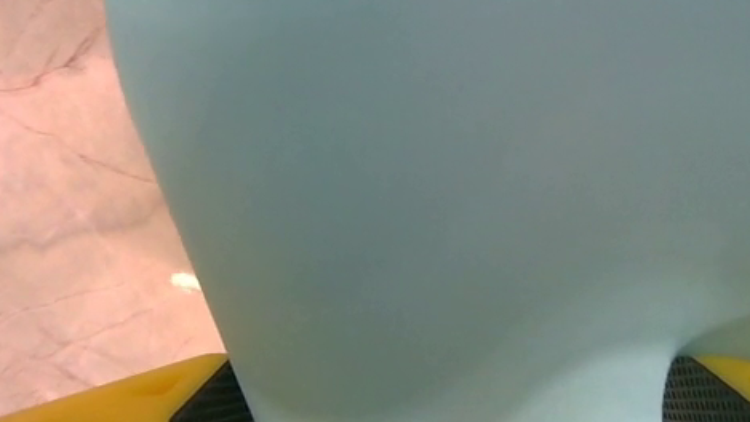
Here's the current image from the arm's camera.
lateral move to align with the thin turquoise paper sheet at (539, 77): 1 centimetre to the right.
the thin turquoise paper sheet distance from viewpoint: 8 centimetres.
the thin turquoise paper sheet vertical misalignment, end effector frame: 5 centimetres up.
